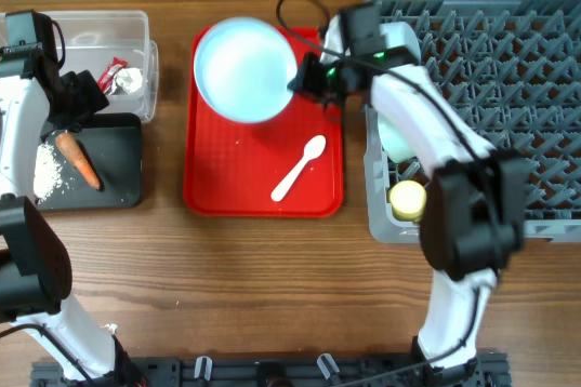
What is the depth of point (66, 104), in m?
0.707
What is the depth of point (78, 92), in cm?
76.1
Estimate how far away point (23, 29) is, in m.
0.635
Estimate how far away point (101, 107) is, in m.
0.785
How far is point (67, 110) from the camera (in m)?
0.726
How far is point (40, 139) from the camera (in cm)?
77.6
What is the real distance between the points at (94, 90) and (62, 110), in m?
0.088
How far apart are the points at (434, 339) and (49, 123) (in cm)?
63.5
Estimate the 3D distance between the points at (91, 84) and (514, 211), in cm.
62.4
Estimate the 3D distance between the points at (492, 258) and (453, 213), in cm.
7.9
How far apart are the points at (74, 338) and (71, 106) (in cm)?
34.4
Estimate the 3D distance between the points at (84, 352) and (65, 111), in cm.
34.2
